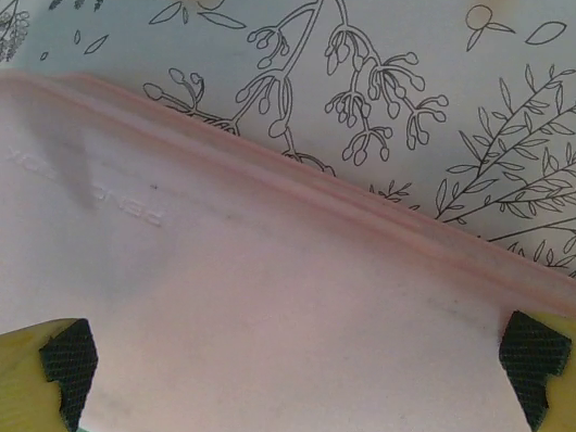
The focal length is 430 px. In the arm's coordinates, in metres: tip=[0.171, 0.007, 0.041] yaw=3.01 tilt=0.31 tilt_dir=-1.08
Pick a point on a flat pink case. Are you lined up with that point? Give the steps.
Flat pink case: pixel (273, 294)
Spot straight below the gripper: (310, 306)
Error right in the picture ≈ -0.009 m
Error up in the picture ≈ 0.003 m
Picture right, in the arm's axes = (cos(yaw), sin(yaw)) = (cos(3.01), sin(3.01)) = (-0.991, 0.131)
Picture up, in the arm's axes = (-sin(yaw), cos(yaw)) = (-0.131, -0.991)
Move = error right × picture right + error up × picture up = -0.009 × (-0.991, 0.131) + 0.003 × (-0.131, -0.991) = (0.009, -0.004) m
Target = tip + move = (0.171, 0.007) + (0.009, -0.004) = (0.180, 0.003) m
Distance to move = √(0.009² + (-0.004)²) = 0.010 m
Lined up (within 0.02 m)? 0.010 < 0.02, so yes
